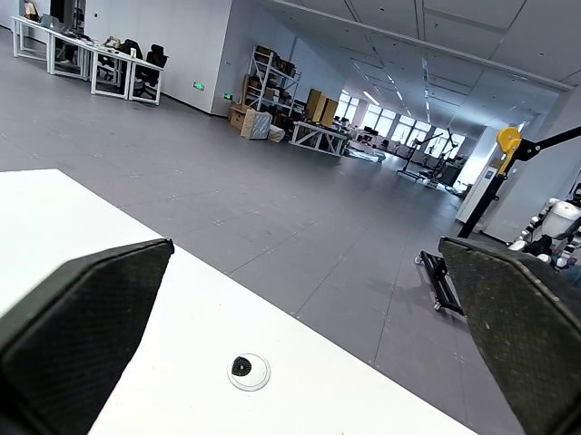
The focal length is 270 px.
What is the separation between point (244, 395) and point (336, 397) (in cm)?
13.0

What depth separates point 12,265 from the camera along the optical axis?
402 mm

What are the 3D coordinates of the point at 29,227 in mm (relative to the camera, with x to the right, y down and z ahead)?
(-477, -5, 481)

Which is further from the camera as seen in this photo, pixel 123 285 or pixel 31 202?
pixel 31 202

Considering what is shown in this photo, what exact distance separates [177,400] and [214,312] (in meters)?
0.145

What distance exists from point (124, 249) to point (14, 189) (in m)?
0.733

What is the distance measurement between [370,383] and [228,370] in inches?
8.61

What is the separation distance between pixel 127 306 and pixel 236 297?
1.438ft

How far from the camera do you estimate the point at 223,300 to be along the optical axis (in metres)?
0.478

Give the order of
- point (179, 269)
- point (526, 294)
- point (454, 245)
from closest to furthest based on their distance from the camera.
point (526, 294)
point (454, 245)
point (179, 269)

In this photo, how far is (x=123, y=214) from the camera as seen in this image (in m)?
0.612

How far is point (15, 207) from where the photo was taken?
51.4 centimetres

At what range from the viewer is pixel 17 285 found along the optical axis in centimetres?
37.7

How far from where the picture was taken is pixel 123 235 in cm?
54.6

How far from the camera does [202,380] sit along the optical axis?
0.348 metres

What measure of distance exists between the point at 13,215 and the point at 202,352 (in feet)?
1.472

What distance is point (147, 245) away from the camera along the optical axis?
0.277 ft

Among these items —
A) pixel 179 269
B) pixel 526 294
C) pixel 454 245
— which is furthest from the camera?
pixel 179 269

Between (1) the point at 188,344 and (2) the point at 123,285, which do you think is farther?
(1) the point at 188,344

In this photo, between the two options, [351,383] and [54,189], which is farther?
[54,189]

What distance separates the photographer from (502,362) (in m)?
0.068

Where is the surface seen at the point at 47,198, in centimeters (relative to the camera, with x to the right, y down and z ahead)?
(-52.8, -6.6, 57.3)

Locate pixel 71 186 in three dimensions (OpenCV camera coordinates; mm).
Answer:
(-537, -104, 645)
